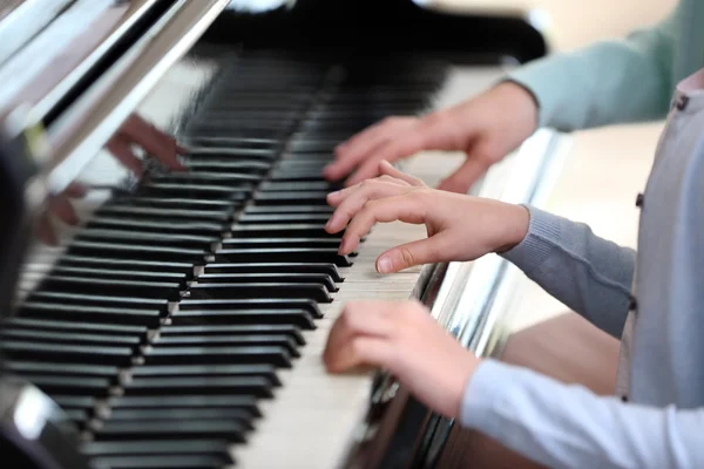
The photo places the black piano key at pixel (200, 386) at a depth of 32.3 in.
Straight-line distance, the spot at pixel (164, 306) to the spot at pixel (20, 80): 6.5 in.
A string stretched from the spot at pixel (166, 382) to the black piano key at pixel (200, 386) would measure 0.8 in.
